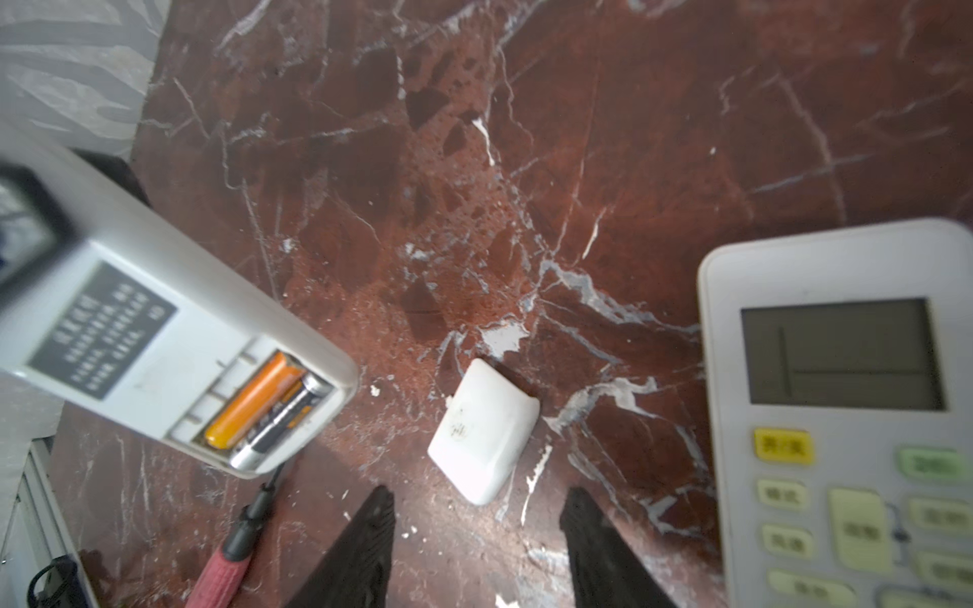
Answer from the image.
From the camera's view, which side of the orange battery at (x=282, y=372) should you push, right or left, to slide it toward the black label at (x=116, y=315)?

Right

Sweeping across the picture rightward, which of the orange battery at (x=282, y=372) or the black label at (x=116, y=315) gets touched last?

The orange battery

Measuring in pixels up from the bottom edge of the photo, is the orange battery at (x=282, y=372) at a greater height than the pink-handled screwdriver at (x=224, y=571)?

Yes

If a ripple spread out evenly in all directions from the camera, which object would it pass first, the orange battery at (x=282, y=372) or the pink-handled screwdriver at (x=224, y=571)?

The orange battery

